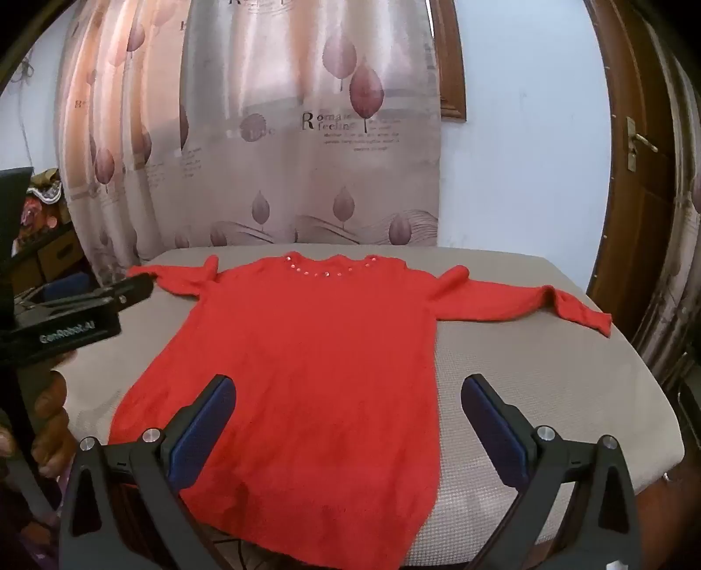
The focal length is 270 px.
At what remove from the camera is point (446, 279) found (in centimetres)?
43.7

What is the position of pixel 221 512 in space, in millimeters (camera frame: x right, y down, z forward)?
(-103, 173, 147)

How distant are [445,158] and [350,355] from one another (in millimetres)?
505

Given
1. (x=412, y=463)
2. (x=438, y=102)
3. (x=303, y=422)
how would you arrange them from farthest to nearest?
1. (x=438, y=102)
2. (x=303, y=422)
3. (x=412, y=463)

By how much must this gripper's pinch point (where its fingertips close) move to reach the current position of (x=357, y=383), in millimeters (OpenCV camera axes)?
(7, 55, 149)

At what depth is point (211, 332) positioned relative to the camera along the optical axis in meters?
0.357

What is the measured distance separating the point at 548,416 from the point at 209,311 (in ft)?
1.631

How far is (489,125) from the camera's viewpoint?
47.8 cm

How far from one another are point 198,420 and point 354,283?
0.405 metres

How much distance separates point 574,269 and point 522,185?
1.045 feet

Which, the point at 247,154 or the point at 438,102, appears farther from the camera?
the point at 247,154

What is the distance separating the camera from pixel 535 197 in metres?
0.537

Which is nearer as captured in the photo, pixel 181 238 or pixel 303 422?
pixel 303 422

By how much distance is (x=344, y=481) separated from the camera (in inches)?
7.15

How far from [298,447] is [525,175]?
71.9 centimetres

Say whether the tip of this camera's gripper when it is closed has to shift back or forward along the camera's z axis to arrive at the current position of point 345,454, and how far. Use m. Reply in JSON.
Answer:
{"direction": "forward", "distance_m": 0.076}

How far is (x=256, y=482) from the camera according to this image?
0.580 feet

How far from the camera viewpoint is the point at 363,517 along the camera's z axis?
0.502ft

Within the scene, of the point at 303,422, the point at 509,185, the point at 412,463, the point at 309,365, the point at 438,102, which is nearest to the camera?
the point at 412,463

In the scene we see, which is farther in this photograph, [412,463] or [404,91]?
[404,91]

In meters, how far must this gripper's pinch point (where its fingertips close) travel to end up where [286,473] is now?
0.137

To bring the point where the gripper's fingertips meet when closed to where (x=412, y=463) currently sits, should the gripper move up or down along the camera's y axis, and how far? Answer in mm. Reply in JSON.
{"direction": "down", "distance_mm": 104}

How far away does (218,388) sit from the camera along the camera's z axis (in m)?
0.093

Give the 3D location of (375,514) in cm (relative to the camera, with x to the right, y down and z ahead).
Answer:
(1.9, 16.4, 15.5)

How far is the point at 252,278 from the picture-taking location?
1.664ft

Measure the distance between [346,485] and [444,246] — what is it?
60.3cm

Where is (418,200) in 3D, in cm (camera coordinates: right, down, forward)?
(16.3, -23.2, 60.2)
